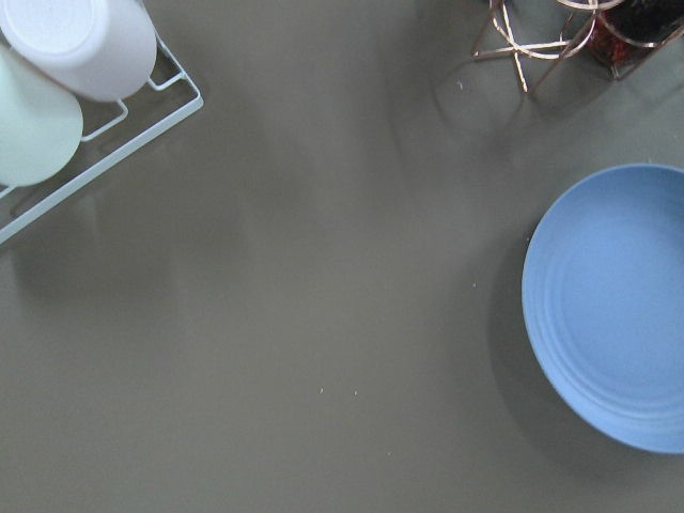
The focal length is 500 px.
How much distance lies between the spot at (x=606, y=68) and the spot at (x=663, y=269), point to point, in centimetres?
18.9 cm

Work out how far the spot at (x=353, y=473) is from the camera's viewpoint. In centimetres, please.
38.0 cm

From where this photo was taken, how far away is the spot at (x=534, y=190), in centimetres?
43.2 cm

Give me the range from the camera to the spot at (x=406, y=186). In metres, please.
0.424 m

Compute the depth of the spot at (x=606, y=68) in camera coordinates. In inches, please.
17.9 in

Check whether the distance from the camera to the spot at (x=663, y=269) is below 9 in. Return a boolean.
false

